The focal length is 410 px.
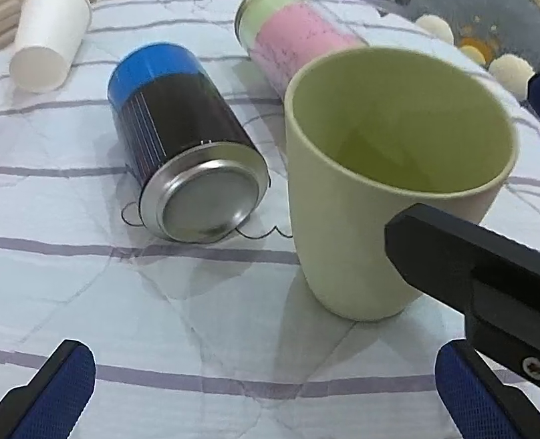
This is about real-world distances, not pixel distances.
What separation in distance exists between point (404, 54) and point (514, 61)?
64.9 centimetres

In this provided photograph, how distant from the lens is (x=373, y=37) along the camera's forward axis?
33.5cm

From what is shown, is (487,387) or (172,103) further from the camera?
(172,103)

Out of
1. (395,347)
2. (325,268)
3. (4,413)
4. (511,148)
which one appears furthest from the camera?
(395,347)

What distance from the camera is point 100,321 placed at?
182 mm

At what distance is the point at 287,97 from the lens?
0.12 m

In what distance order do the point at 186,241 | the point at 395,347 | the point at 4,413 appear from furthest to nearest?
the point at 186,241 → the point at 395,347 → the point at 4,413

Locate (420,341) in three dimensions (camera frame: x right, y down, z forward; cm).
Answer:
(6.9, 5.5, 17.3)

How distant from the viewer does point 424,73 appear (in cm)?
14.5

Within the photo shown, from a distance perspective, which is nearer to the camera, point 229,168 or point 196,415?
point 196,415

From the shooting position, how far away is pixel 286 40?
233 millimetres

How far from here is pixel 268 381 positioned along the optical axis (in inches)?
6.50

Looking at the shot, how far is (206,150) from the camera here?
170 millimetres

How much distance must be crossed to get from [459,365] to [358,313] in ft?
0.25

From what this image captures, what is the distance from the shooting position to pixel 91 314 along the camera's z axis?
18.4cm

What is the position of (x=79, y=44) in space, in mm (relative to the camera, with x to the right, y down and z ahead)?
(-171, -159, 321)

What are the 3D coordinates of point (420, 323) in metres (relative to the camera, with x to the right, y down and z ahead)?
(0.070, 0.048, 0.179)

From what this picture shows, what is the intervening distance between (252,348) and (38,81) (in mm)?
273

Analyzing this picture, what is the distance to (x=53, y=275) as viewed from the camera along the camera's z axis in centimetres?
19.7

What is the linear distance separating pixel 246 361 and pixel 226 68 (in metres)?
0.23

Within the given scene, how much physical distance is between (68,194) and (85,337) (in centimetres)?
9.7

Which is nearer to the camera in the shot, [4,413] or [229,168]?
[4,413]

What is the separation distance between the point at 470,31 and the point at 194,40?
1.929 ft
